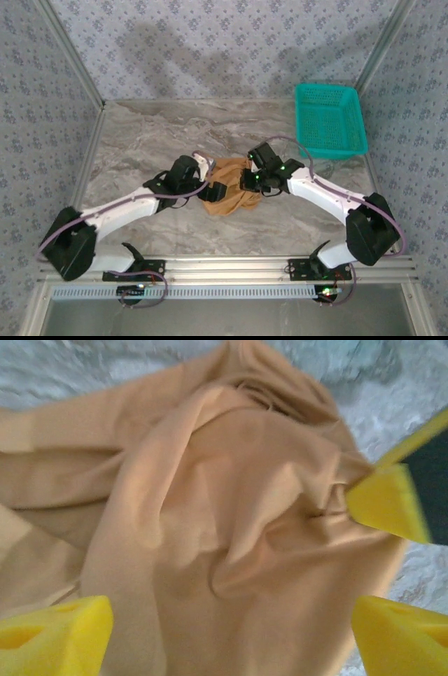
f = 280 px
**How far does the camera sit from the wrinkled t-shirt located at (210, 501)? Use a full sentence.**
The camera is separated from the wrinkled t-shirt located at (210, 501) by 16.2 cm.

**How far is the wrinkled t-shirt located at (210, 501) laterally from where the fingertips are? Use a full sentence.**
The lateral move that lines the hand up with the wrinkled t-shirt located at (210, 501) is 1.2 cm left.

